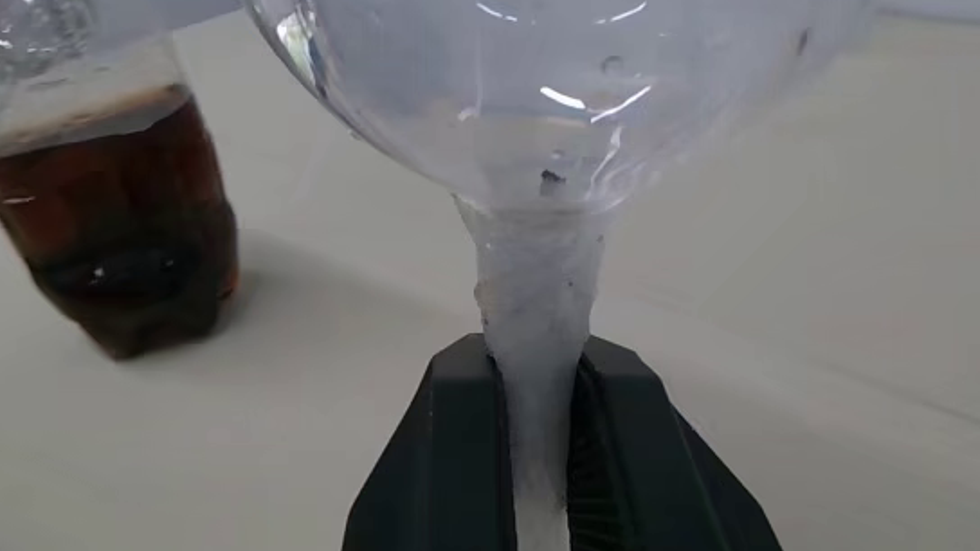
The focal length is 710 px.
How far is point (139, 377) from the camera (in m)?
0.27
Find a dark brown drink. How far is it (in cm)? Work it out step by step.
Location: (110, 204)
Opposite edges: (26, 260), (226, 199)
Size in pixels = √((226 - 26)² + (260 - 199)²) = 209 px
True size ≈ 6.9 cm
Depth = focal length × true size / size in pixels = 710 × 6.9 / 209 = 23.4 cm
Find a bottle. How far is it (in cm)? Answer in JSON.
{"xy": [71, 98], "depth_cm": 21.6}
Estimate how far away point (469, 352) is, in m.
0.08
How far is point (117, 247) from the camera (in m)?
0.24
